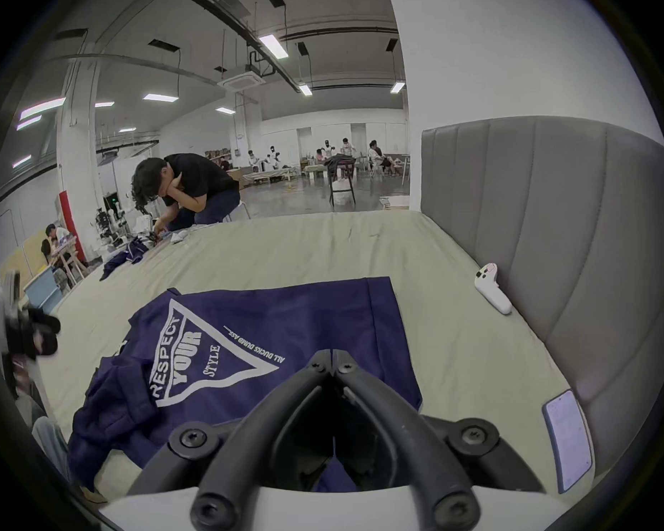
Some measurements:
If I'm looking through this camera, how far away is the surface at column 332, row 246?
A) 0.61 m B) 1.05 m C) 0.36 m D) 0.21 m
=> A
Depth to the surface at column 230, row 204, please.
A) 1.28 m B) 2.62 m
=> A
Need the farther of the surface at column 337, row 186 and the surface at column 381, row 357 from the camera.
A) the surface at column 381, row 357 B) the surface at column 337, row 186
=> B
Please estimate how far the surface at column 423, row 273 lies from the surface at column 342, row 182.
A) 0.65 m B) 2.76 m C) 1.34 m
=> B
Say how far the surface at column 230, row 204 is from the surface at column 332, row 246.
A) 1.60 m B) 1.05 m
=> B
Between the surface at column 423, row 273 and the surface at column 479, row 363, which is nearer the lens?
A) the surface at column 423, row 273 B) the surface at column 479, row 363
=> B
